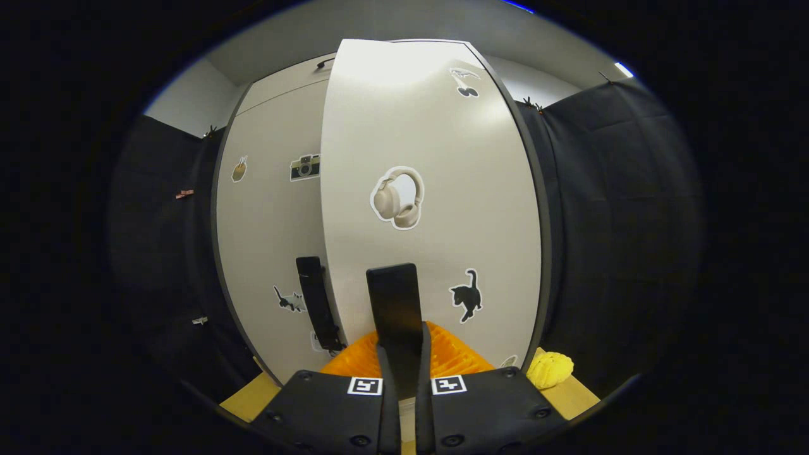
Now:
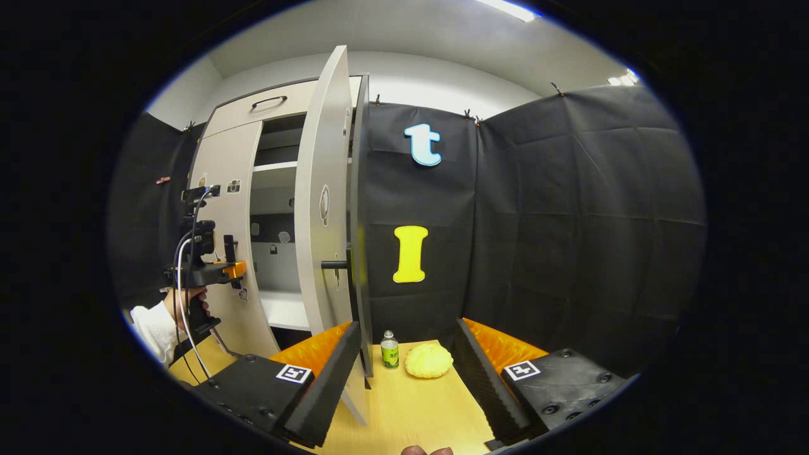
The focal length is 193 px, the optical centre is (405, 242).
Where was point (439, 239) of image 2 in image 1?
hidden
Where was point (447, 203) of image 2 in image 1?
hidden
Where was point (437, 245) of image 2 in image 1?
hidden
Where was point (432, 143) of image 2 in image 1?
hidden
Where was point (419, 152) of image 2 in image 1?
hidden
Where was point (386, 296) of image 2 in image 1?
hidden
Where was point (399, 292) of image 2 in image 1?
hidden
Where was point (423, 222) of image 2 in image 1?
hidden
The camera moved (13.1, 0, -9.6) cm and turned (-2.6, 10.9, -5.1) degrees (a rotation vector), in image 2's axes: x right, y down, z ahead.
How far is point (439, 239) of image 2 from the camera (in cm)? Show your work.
Same point in image 1: hidden, so can't triangulate
Depth by eye ≈ 87.6 cm
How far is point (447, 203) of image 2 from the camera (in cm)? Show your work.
Same point in image 1: hidden, so can't triangulate
Depth by eye ≈ 85.2 cm
